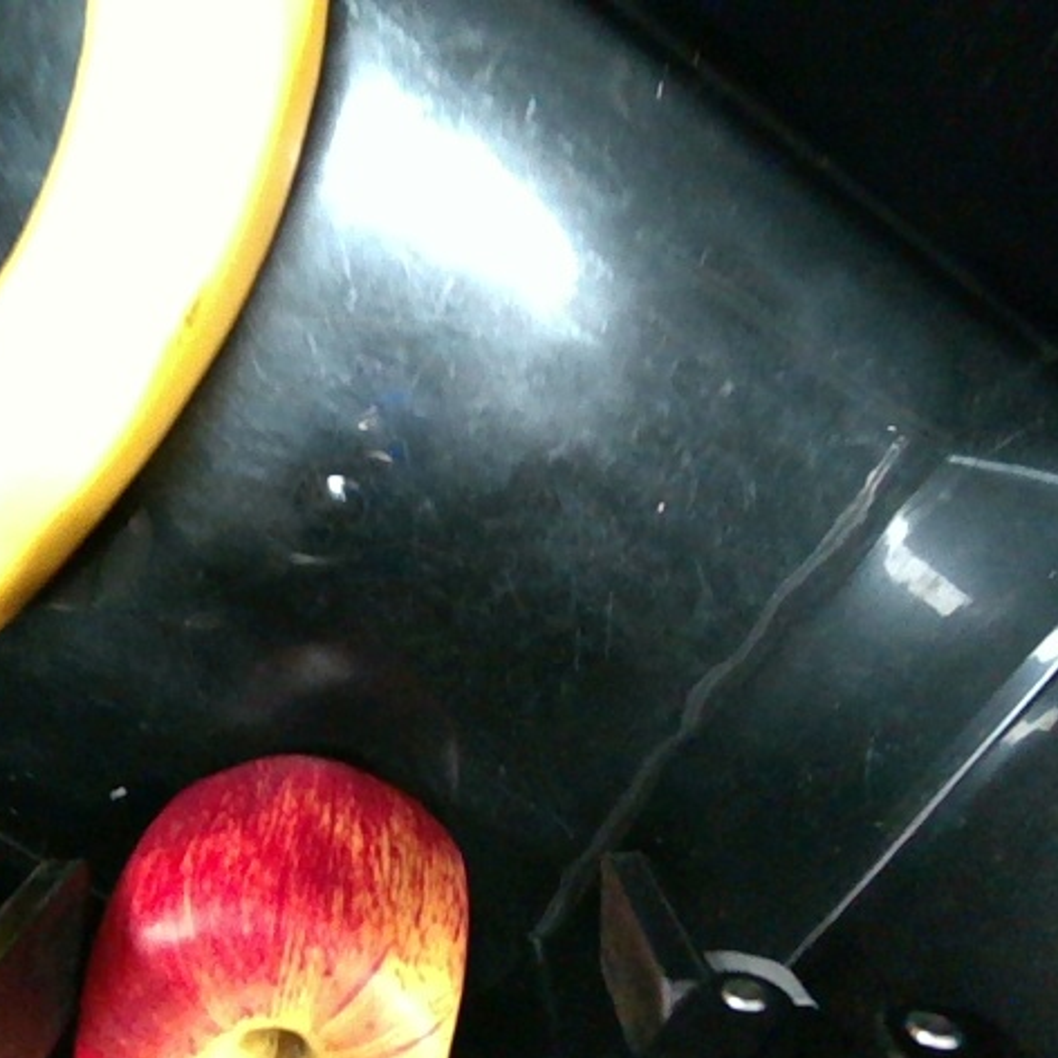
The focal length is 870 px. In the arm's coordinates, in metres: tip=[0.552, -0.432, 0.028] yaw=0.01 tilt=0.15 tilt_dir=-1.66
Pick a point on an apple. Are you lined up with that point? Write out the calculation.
Apple: at (274, 920)
Where the gripper would land: (351, 876)
Error right in the picture ~ -0.010 m
Error up in the picture ~ 0.008 m (measured parallel to the ground, though from here the point appears below the landing spot)
Picture right, in the arm's axes = (cos(yaw), sin(yaw)) = (cos(0.01), sin(0.01)) = (1.000, 0.010)
Picture up, in the arm's axes = (-sin(yaw), cos(yaw)) = (-0.010, 1.000)
Move = error right * picture right + error up * picture up = -0.010 * (1.000, 0.010) + 0.008 * (-0.010, 1.000) = (-0.010, 0.008) m
Goal = tip + move = (0.552, -0.432) + (-0.010, 0.008) = (0.542, -0.424) m
Distance to move = sqrt((-0.010)**2 + 0.008**2) = 0.013 m
Lined up (within 0.02 m)? 0.013 < 0.02, so yes
